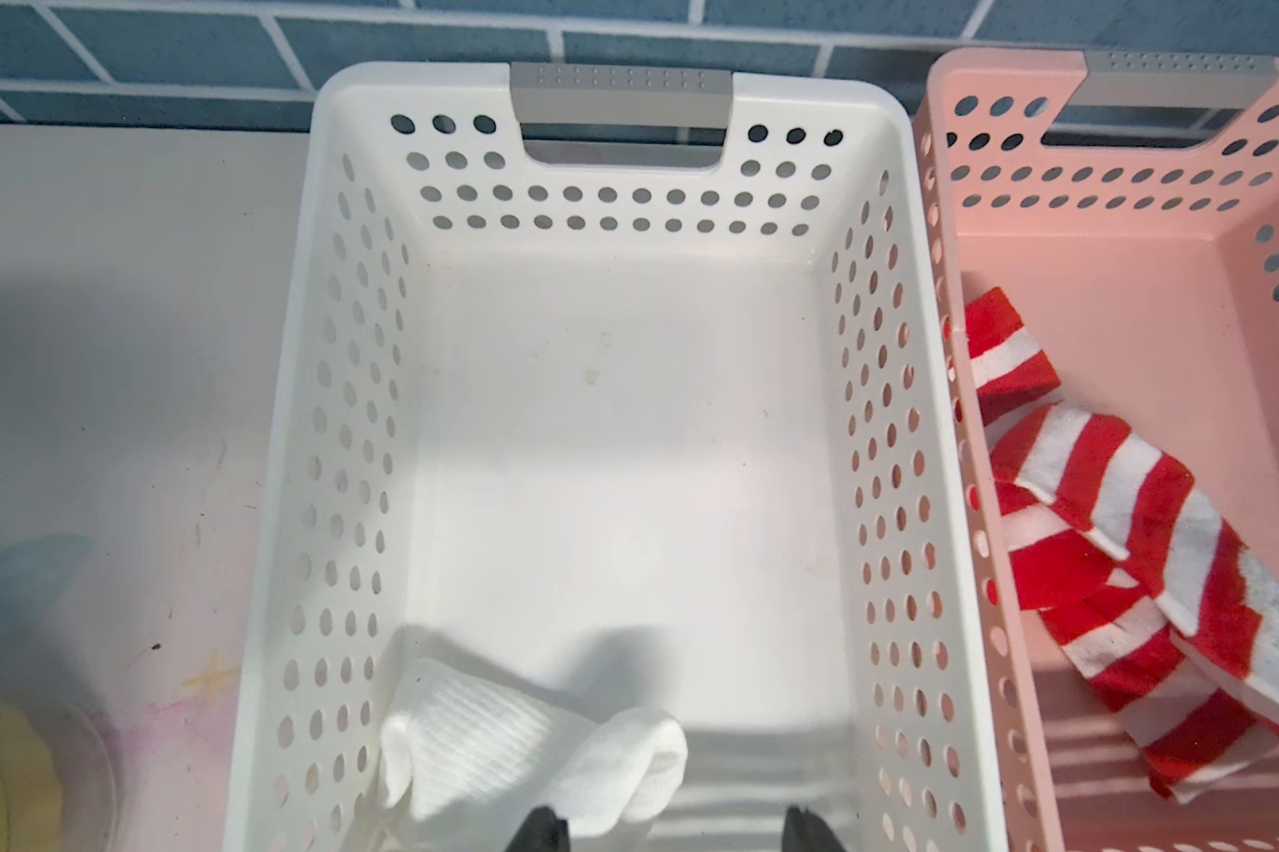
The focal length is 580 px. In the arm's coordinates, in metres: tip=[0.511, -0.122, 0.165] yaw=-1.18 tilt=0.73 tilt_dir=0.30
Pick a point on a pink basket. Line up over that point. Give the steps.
Pink basket: at (1253, 287)
Spot straight below the gripper: (647, 726)
Offset right in the picture ≈ 0.304 m
Offset up in the picture ≈ 0.190 m
Picture right, in the arm's axes = (cos(yaw), sin(yaw)) = (cos(-1.18), sin(-1.18)) = (0.381, -0.925)
Picture up, in the arm's axes = (-sin(yaw), cos(yaw)) = (0.925, 0.381)
Move = offset right × picture right + offset up × picture up = 0.304 × (0.381, -0.925) + 0.190 × (0.925, 0.381) = (0.292, -0.209) m
Goal = tip + move = (0.511, -0.122) + (0.292, -0.209) = (0.803, -0.331) m
Length of the move = √(0.292² + (-0.209)²) = 0.359 m
Lined up already (within 0.02 m)? 0.359 ≥ 0.02, so no
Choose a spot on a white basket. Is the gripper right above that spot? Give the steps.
White basket: at (600, 373)
Spot straight below the gripper: (647, 726)
Offset right in the picture ≈ -0.023 m
Offset up in the picture ≈ 0.141 m
Picture right, in the arm's axes = (cos(yaw), sin(yaw)) = (cos(-1.18), sin(-1.18)) = (0.381, -0.925)
Picture up, in the arm's axes = (-sin(yaw), cos(yaw)) = (0.925, 0.381)
Move = offset right × picture right + offset up × picture up = -0.023 × (0.381, -0.925) + 0.141 × (0.925, 0.381) = (0.122, 0.075) m
Goal = tip + move = (0.511, -0.122) + (0.122, 0.075) = (0.633, -0.047) m
Length of the move = √(0.122² + 0.075²) = 0.143 m
Lined up (within 0.02 m)? 0.143 ≥ 0.02, so no
